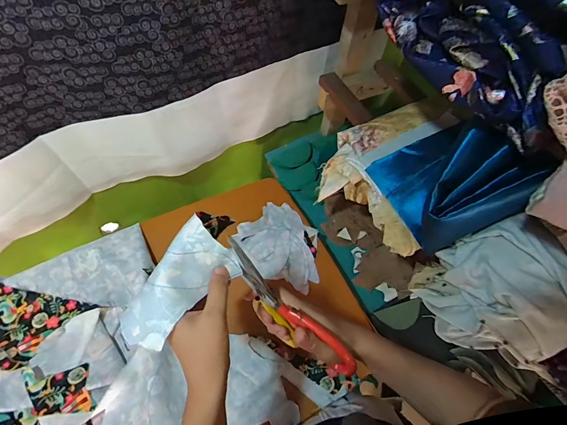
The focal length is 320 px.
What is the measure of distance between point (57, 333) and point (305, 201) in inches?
23.98

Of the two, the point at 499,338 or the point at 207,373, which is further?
the point at 499,338

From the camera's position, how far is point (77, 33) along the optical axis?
0.489 m

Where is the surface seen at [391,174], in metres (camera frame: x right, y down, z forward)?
(0.179, -0.064, 0.548)

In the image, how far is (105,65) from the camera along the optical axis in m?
0.549

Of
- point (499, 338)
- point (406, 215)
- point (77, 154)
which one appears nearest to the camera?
point (499, 338)

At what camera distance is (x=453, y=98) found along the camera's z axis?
15.62 inches

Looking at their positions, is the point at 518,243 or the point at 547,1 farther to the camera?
the point at 518,243

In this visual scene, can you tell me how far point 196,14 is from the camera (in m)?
0.560

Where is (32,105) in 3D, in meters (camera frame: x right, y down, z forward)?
(-0.450, -0.191, 0.556)

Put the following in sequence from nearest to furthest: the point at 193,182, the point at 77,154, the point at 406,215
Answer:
the point at 406,215
the point at 77,154
the point at 193,182

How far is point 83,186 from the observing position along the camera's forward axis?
765 millimetres

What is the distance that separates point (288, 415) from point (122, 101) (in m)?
0.649

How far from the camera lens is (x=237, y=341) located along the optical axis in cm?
56.9

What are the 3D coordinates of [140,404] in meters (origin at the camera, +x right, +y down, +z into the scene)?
(-0.232, 0.310, 0.512)

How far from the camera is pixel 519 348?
44.7 centimetres

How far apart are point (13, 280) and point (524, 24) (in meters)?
0.887

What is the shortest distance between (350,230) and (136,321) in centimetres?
59.7

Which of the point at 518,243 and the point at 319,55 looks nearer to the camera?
the point at 518,243

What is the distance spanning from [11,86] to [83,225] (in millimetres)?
481

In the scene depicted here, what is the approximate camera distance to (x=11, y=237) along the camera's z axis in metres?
0.720

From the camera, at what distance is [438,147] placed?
560 mm

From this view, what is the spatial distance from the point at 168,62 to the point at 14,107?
0.913 feet
